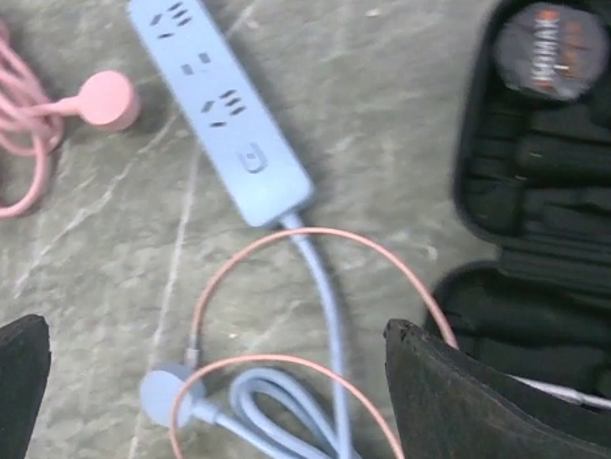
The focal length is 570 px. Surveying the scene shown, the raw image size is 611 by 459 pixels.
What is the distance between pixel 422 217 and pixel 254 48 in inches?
6.06

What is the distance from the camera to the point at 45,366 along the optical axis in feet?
0.45

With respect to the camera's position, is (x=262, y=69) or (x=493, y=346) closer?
(x=493, y=346)

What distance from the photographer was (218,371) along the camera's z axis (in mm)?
351

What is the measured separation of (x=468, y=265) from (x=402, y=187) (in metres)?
0.07

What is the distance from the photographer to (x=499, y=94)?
0.33m

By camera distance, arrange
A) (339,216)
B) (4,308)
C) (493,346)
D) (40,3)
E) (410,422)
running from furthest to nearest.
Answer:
(40,3) > (4,308) > (339,216) > (493,346) > (410,422)

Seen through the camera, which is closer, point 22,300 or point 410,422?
point 410,422

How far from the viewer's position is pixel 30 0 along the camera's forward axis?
1.335 feet

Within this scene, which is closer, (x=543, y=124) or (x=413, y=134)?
(x=543, y=124)

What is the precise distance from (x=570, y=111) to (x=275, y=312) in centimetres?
19.7

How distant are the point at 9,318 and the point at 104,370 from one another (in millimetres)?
82

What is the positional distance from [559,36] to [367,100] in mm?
105

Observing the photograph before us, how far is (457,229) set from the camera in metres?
0.34

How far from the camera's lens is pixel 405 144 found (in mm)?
353

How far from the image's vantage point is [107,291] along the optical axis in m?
0.37

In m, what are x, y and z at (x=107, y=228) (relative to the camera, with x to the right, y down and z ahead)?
(-0.135, -0.001, 0.374)

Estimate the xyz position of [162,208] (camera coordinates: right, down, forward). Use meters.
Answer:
(-0.095, -0.014, 0.371)

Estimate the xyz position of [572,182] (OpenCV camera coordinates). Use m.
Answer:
(0.139, -0.024, 0.320)

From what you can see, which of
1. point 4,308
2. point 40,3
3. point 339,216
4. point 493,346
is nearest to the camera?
point 493,346

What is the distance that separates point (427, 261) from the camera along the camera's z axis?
1.123 feet

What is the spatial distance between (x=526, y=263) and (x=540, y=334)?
0.04 meters

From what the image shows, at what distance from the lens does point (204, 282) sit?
0.36 metres
